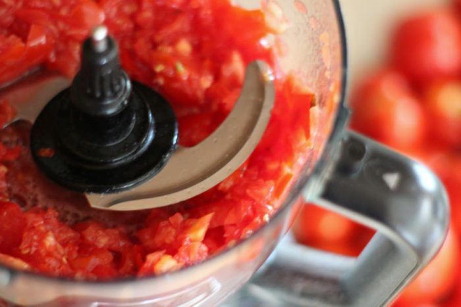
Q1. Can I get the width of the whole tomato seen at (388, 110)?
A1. 6.5 cm

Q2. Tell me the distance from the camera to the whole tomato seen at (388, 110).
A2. 70.0 cm

